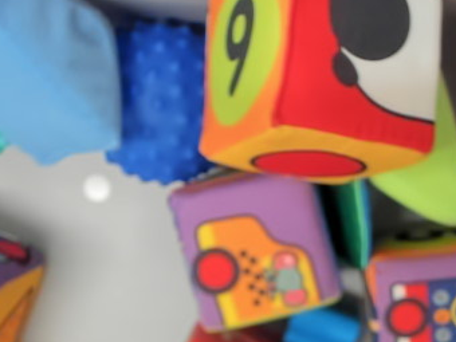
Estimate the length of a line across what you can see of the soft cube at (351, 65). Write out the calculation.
True span ≈ 10.2 cm
Opposite edges: (206, 58), (440, 70)
Span in the image = sqrt((440 - 206)^2 + (70 - 58)^2) = 234 px
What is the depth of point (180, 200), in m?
0.345
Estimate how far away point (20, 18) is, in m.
0.297
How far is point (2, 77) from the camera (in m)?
0.315
